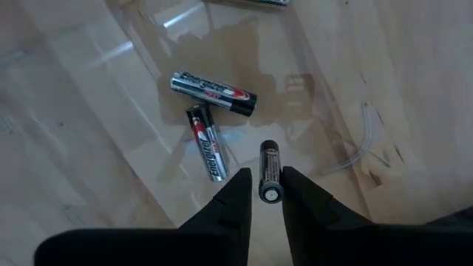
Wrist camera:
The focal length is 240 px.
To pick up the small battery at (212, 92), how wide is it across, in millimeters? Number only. 12
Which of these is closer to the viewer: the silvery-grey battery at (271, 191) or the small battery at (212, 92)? silvery-grey battery
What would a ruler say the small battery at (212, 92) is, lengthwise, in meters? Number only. 0.048
